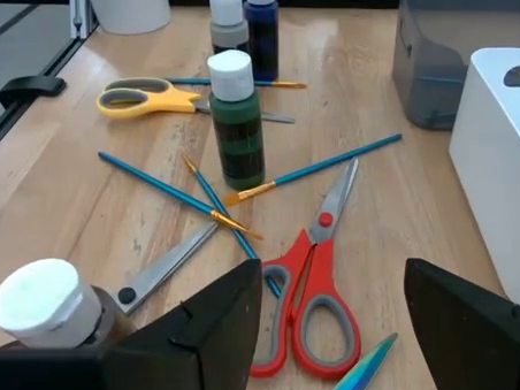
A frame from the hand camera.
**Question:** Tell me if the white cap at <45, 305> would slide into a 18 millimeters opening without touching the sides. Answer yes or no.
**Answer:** No.

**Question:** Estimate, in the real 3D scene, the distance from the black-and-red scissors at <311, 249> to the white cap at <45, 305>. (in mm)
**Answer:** 159 millimeters.

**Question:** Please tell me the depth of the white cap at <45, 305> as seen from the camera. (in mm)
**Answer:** 117 millimeters.

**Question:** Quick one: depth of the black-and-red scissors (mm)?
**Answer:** 248 millimeters.

